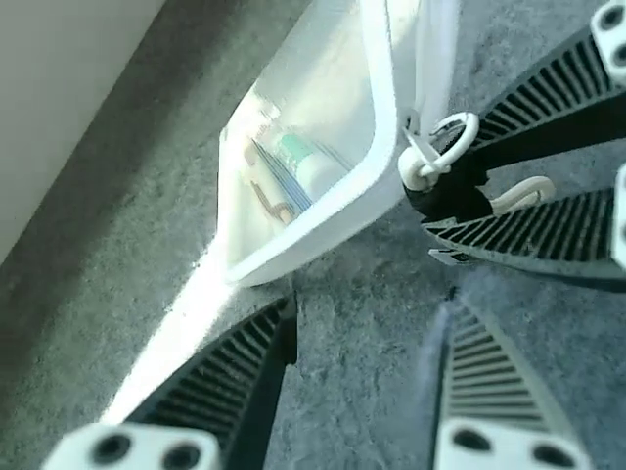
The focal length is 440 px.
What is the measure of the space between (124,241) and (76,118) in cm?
16.3

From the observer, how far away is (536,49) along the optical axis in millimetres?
276

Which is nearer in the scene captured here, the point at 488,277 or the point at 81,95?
the point at 488,277

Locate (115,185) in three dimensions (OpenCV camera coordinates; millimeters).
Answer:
(-180, -44, 406)

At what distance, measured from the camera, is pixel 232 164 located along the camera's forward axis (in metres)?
0.335

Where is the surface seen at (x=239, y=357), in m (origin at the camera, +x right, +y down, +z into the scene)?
(-0.017, 0.029, 0.103)

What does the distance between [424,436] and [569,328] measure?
0.094 metres

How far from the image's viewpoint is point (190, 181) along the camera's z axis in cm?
36.8

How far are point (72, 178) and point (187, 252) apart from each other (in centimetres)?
17.6

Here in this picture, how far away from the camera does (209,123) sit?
1.239 ft

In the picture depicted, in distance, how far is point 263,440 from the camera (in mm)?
101

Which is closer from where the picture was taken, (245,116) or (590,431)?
(590,431)

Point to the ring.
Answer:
(437, 147)

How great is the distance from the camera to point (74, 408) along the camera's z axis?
0.347 meters

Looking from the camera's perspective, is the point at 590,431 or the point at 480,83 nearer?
the point at 590,431

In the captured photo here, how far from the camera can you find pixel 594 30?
11.9cm

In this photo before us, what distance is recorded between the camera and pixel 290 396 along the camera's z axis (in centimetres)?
27.5

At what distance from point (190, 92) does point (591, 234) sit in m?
0.362
